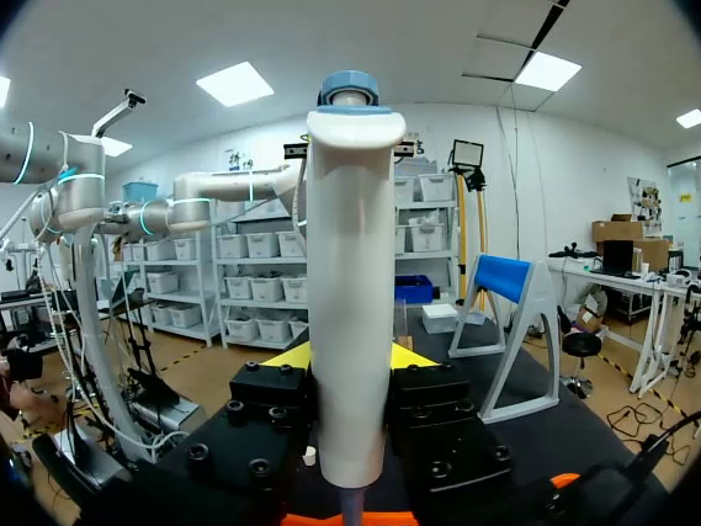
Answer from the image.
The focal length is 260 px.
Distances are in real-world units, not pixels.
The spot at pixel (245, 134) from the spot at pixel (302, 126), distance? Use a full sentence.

The straight-line distance between the spot at pixel (245, 134) and the spot at pixel (302, 126) is 0.78 m.

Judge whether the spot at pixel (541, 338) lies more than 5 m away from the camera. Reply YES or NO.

NO

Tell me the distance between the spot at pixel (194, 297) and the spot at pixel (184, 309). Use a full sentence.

The real-world distance between the spot at pixel (194, 297) and the spot at pixel (184, 309) is approximately 0.33 m.

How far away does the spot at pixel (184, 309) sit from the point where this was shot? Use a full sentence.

The scene depth at the spot at pixel (184, 309) is 2.66 m.

